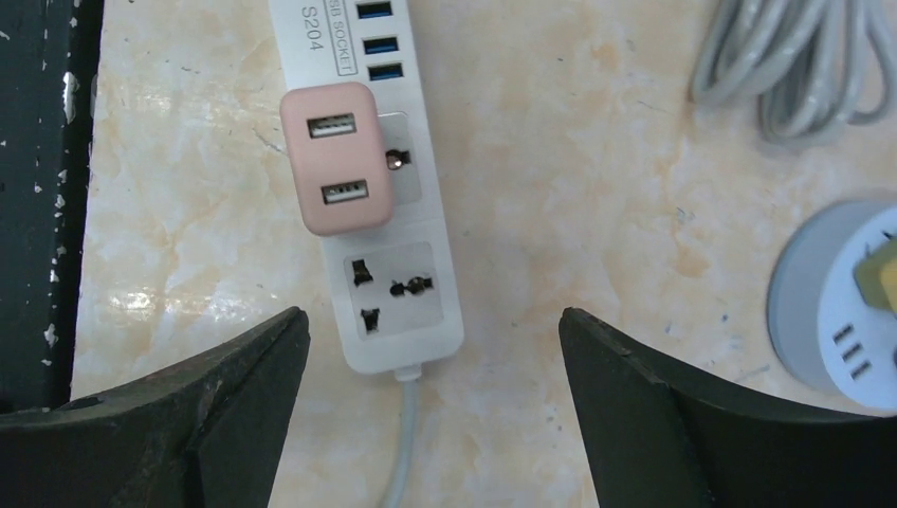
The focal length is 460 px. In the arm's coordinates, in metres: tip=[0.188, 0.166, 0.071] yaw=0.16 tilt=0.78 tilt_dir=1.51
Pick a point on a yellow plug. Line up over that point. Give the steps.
Yellow plug: at (876, 270)
Spot straight below the gripper: (421, 300)
Gap right in the image ≈ 0.212 m
Gap up in the image ≈ 0.008 m
Image right, in the arm's axes = (cos(yaw), sin(yaw)) = (cos(0.16), sin(0.16)) = (0.987, 0.159)
Image up, in the arm's axes = (-sin(yaw), cos(yaw)) = (-0.159, 0.987)
Move = gap right · image right + gap up · image up = 0.212 · (0.987, 0.159) + 0.008 · (-0.159, 0.987) = (0.208, 0.042) m
New position = tip + move = (0.188, 0.166) + (0.208, 0.042) = (0.396, 0.208) m
Distance to move = √(0.208² + 0.042²) = 0.212 m
Lined up before the move (within 0.02 m)? 0.212 ≥ 0.02, so no
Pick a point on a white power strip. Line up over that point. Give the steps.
White power strip: at (344, 37)
Spot straight below the gripper: (421, 300)
Gap right in the image ≈ -0.028 m
Gap up in the image ≈ 0.097 m
Image right, in the arm's axes = (cos(yaw), sin(yaw)) = (cos(0.16), sin(0.16)) = (0.987, 0.159)
Image up, in the arm's axes = (-sin(yaw), cos(yaw)) = (-0.159, 0.987)
Move = gap right · image right + gap up · image up = -0.028 · (0.987, 0.159) + 0.097 · (-0.159, 0.987) = (-0.043, 0.091) m
New position = tip + move = (0.188, 0.166) + (-0.043, 0.091) = (0.145, 0.257) m
Distance to move = √((-0.043)² + 0.091²) = 0.101 m
Lined up before the move (within 0.02 m)? 0.101 ≥ 0.02, so no
